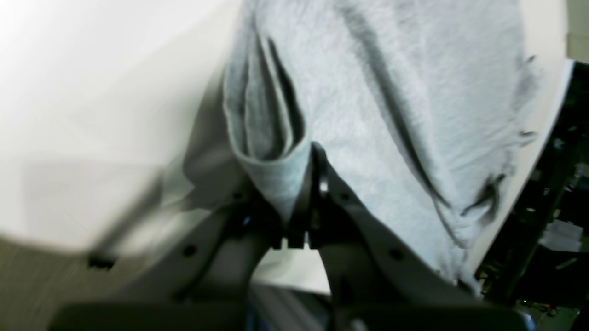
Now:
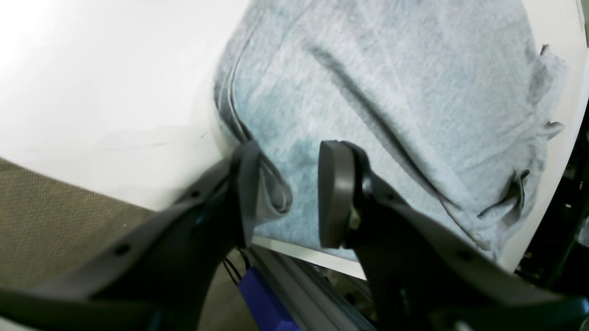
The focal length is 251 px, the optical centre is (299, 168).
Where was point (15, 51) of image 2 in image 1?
out of view
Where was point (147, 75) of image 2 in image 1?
[95, 91]
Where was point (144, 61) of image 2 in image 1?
[90, 73]
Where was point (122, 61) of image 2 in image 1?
[57, 73]
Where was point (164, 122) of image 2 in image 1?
[117, 150]
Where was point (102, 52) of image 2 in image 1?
[27, 60]
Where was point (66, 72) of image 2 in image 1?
out of view
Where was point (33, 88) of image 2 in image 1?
out of view
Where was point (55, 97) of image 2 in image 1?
out of view
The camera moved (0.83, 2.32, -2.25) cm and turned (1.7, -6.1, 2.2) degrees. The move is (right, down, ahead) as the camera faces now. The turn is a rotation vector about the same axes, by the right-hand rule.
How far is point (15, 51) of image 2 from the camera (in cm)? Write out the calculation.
In image 1: out of view, so can't triangulate
Estimated depth ≈ 9.8 cm
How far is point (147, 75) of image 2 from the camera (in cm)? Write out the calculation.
In image 1: (95, 91)
Lens distortion: small
With the camera's turn undone = (95, 91) rotated by (-1.7, 6.1, -2.2) degrees = (135, 111)
Parallax in y = 111 − 75 = 36 px
Pixels from centre = 111 − 168 = -57 px
Depth = (focal length × move down − pixels from centre × move ahead) ÷ parallax = (251 × 2.32 − (-57) × (-2.25)) ÷ 36 = (582.32 − 128.25) ÷ 36 = 454.07 ÷ 36 = 12.6 cm
